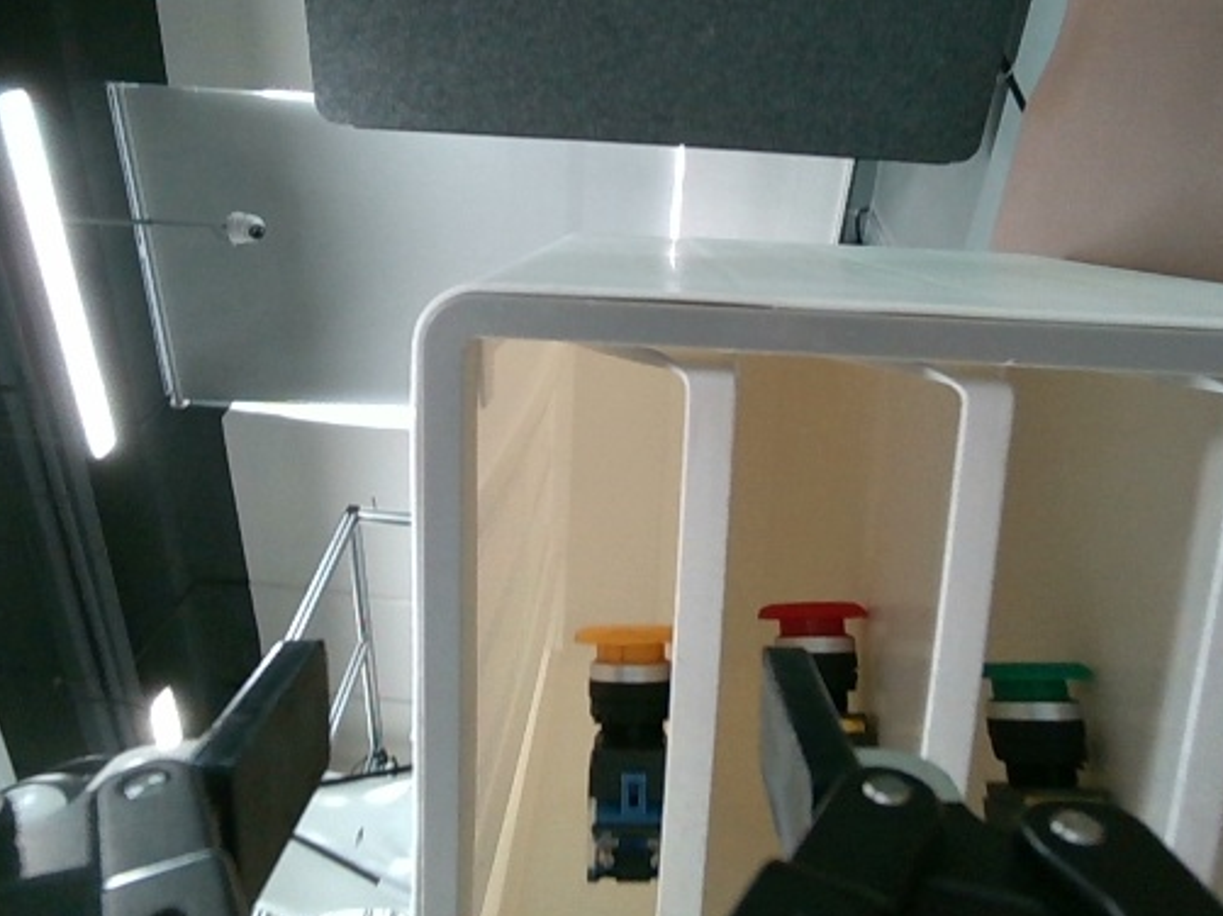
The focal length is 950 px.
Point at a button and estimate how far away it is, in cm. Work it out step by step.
Position in the image: (627, 749)
Endpoints: (623, 627), (623, 880)
Span in pixels = 880 − 627 = 253 px
True span ≈ 7.9 cm
Depth = focal length × true span ÷ span in pixels = 950 × 7.9 ÷ 253 = 29.7 cm
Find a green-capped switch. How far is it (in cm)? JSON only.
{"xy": [1031, 710], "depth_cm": 29.7}
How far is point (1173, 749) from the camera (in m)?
0.257
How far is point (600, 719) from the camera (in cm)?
31.3
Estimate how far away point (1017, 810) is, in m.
0.292
